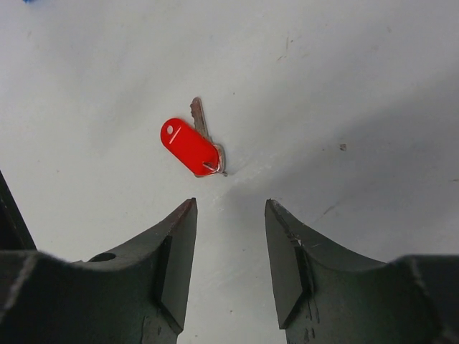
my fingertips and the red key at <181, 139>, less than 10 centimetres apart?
Yes
